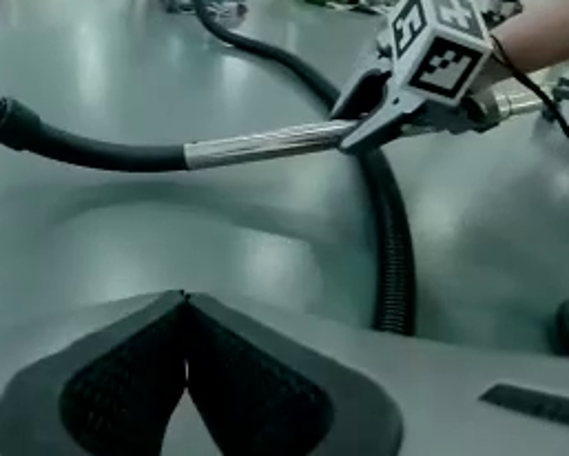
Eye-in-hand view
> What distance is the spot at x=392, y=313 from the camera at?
13in
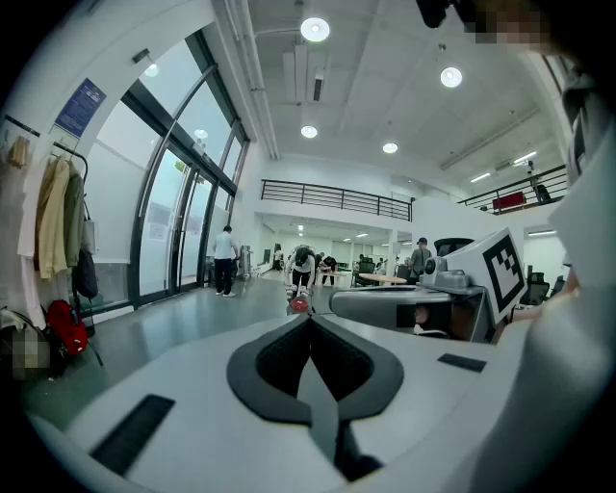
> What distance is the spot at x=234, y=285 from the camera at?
144in
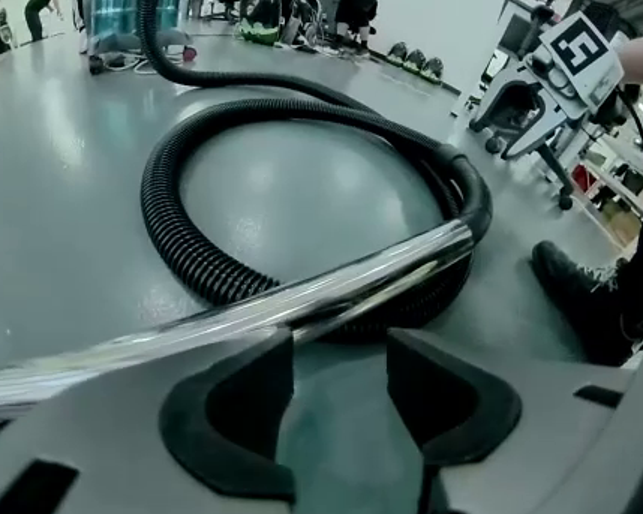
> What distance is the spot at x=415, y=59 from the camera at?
108in
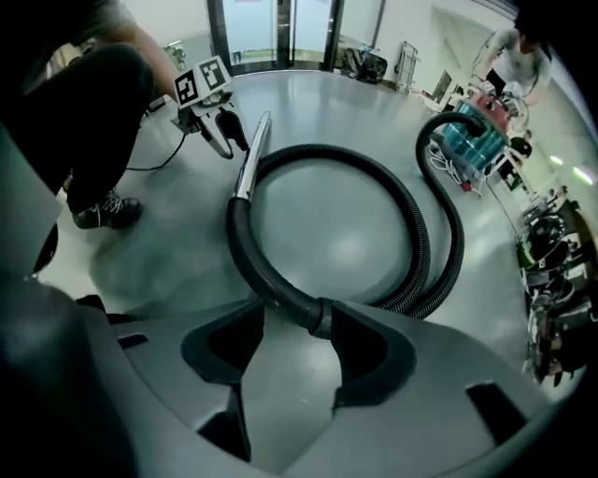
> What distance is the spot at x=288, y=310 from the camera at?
7in
